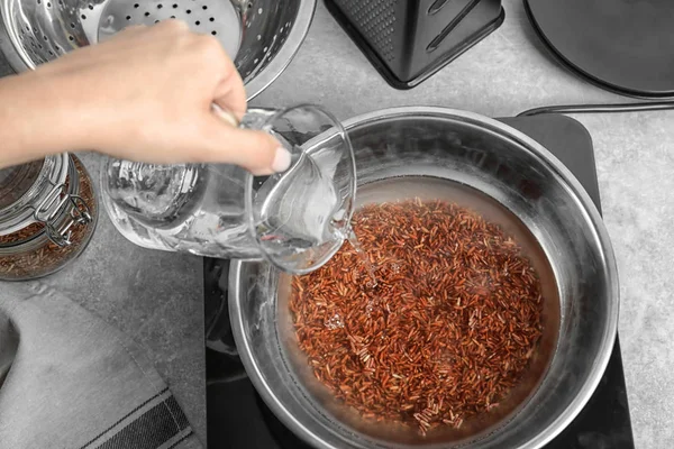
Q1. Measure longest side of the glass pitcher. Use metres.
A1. 0.170m

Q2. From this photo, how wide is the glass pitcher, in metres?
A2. 0.102m

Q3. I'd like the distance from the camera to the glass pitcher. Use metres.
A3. 0.739m

